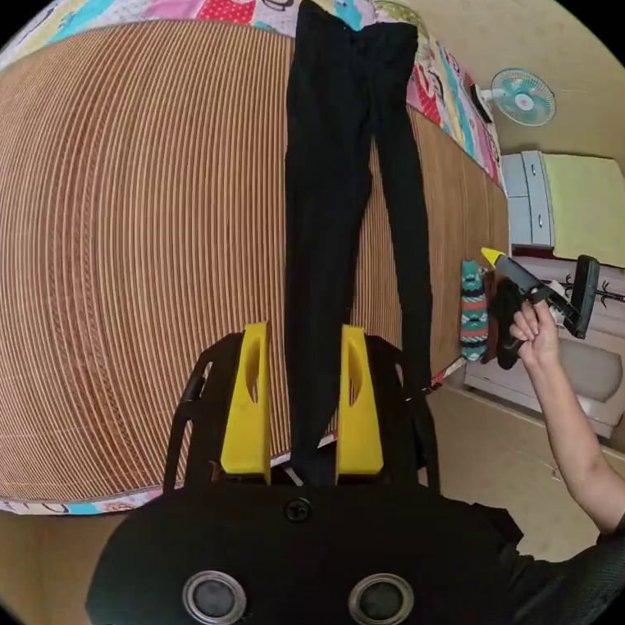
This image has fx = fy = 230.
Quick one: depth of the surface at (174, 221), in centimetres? 22.9
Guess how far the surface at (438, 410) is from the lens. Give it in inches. 61.7
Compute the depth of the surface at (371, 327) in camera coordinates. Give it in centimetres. 43.6
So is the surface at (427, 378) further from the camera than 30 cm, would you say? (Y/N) Y
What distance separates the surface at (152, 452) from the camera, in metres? 0.242
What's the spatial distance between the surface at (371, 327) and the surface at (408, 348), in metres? 0.137
